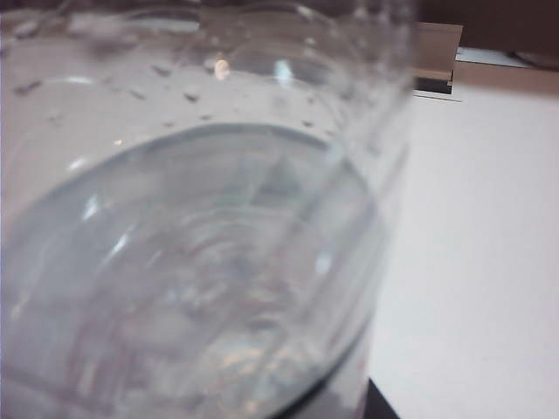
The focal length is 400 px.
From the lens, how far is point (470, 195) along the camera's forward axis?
289mm

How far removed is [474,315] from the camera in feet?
0.66

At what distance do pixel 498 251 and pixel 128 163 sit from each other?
0.28 metres

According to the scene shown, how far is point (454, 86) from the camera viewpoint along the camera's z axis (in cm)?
47.3

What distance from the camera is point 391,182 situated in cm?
30.4

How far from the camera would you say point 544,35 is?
1.619 feet

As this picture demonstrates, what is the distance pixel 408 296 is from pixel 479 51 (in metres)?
0.46

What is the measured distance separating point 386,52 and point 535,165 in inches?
10.43

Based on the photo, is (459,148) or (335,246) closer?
(335,246)

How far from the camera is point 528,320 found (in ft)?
0.66

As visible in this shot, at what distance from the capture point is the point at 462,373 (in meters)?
0.18

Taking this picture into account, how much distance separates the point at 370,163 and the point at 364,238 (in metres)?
0.10

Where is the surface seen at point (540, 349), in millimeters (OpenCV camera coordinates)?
(120, 66, 187)

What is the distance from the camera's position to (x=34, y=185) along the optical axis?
308mm

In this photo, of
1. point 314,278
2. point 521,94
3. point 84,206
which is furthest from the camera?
point 521,94

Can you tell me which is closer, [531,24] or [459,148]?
[459,148]

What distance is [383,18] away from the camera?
1.701ft

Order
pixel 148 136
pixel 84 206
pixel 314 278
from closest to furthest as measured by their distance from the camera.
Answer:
pixel 314 278 < pixel 84 206 < pixel 148 136

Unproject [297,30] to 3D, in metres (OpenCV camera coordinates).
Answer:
(0.018, -0.247, 0.555)

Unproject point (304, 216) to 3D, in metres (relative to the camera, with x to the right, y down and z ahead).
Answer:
(0.014, 0.005, 0.275)

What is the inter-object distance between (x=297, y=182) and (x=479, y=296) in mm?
149

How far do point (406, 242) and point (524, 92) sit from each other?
13.12 inches
